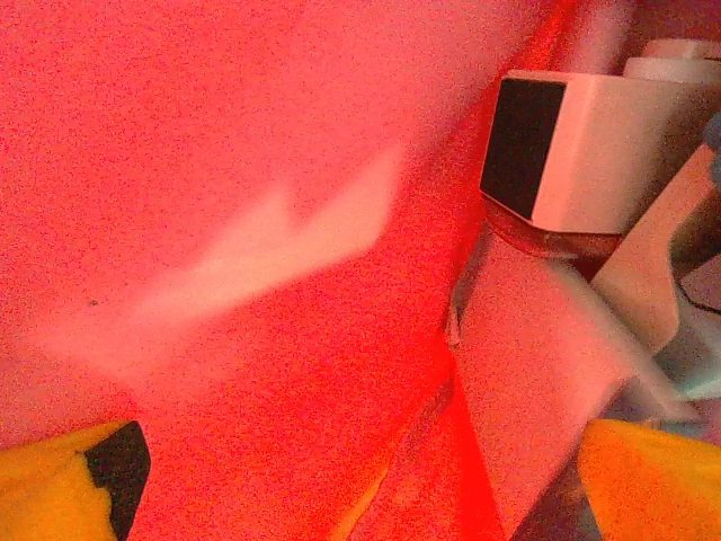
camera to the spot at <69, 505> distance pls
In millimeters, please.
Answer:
71 mm.
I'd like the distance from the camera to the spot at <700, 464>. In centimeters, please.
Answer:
Roughly 7.0 cm from the viewpoint.
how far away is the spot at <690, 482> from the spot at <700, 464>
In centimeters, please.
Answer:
I get 0.7 cm.
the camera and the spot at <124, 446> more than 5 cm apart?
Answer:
Yes.
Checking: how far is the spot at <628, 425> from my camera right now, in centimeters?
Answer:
It's about 8.4 cm away.
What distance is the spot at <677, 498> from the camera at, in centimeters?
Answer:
I'd say 6.6 cm.
